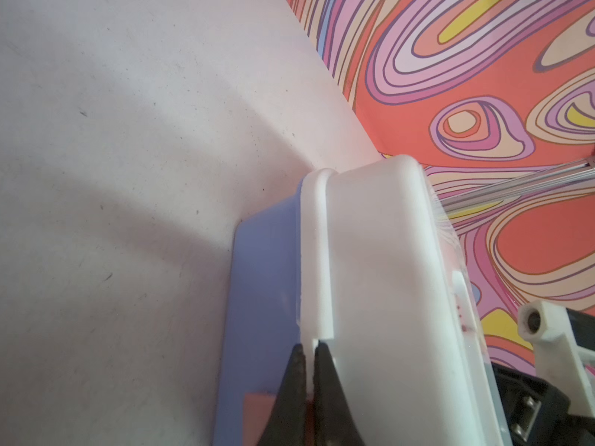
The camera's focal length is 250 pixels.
estimated 3D distance, the spot at (208, 239) to the spot at (427, 380) = 136mm
the spot at (70, 29) observed depth = 130mm
3D dist the spot at (361, 69) to the spot at (549, 269) = 601mm
